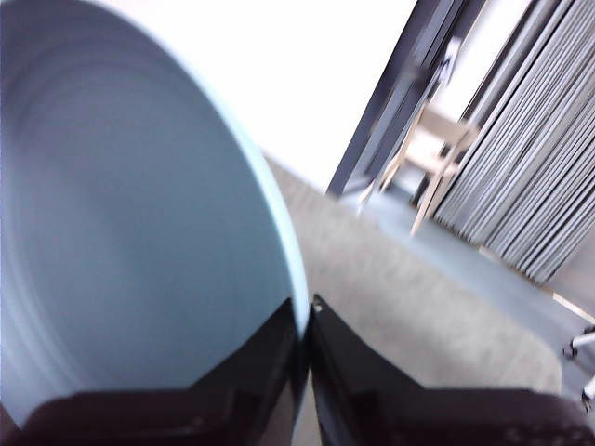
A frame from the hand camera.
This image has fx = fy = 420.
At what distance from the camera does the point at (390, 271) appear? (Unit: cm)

76.9 cm.

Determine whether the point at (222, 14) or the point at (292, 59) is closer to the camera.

The point at (222, 14).

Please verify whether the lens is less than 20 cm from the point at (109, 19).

Yes.

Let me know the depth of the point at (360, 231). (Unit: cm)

85.7 cm.

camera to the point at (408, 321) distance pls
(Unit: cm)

66.1 cm.

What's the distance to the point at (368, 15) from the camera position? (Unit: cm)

121.8 cm.

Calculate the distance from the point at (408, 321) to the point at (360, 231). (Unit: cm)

24.3 cm.

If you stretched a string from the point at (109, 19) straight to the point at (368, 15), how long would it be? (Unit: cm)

123.1 cm.

